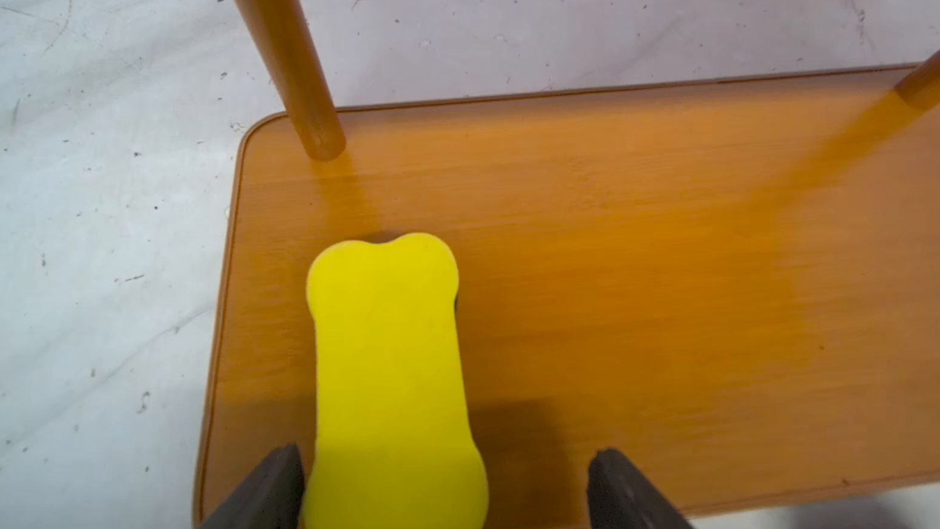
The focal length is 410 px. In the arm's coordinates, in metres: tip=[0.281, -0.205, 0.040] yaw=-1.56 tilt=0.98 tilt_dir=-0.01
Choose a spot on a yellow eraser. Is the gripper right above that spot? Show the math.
Yellow eraser: at (397, 484)
Where the gripper would land: (452, 471)
Offset right in the image ~ -0.012 m
Offset up in the image ~ -0.003 m
Image right, in the arm's axes = (cos(yaw), sin(yaw)) = (cos(-1.56), sin(-1.56)) = (0.011, -1.000)
Image up, in the arm's axes = (-sin(yaw), cos(yaw)) = (1.000, 0.011)
Move = offset right * image right + offset up * image up = -0.012 * (0.011, -1.000) + (-0.003) * (1.000, 0.011) = (-0.003, 0.012) m
Target = tip + move = (0.281, -0.205) + (-0.003, 0.012) = (0.278, -0.193) m
Length of the move = sqrt((-0.003)**2 + 0.012**2) = 0.012 m
Lined up (within 0.02 m)? 0.012 < 0.02, so yes
